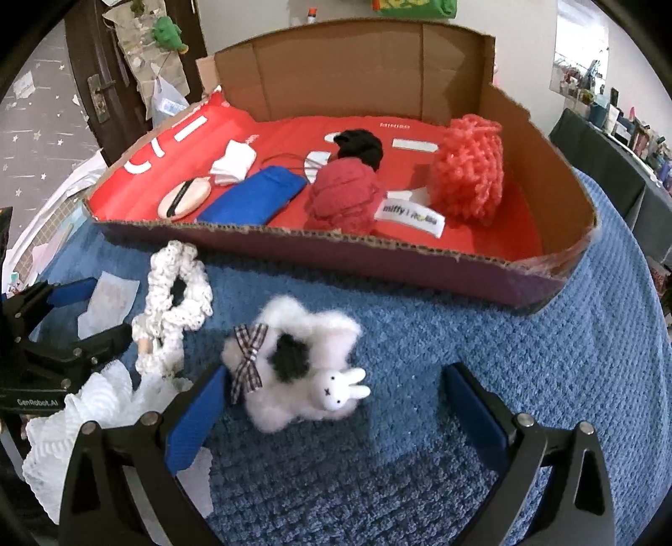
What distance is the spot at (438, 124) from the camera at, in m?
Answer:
The camera is 0.246 meters from the spot at (438, 124).
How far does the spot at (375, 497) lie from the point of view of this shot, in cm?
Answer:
Approximately 7.5 centimeters.
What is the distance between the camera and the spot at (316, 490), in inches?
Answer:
Roughly 3.1 inches from the viewpoint.
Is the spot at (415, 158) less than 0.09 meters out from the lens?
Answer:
No.
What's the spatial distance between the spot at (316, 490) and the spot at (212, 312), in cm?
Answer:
Just about 10.2 centimeters.
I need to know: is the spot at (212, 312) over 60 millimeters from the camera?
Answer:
Yes.
